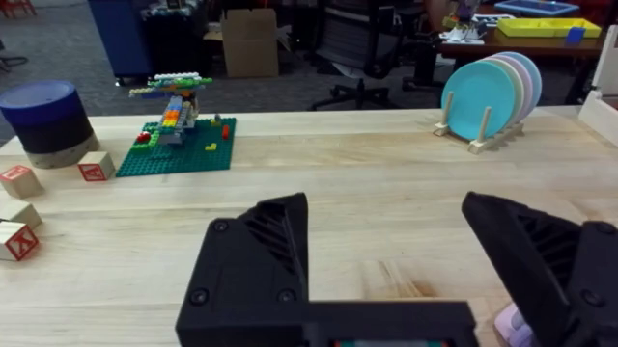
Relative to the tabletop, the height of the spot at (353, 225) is zero centimetres.
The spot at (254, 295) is twenty-three centimetres above the tabletop.
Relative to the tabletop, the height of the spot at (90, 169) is two centimetres.
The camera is twenty-nine centimetres above the tabletop.
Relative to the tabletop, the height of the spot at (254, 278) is twenty-three centimetres.
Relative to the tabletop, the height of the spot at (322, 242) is zero centimetres.
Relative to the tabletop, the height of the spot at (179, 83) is ten centimetres.
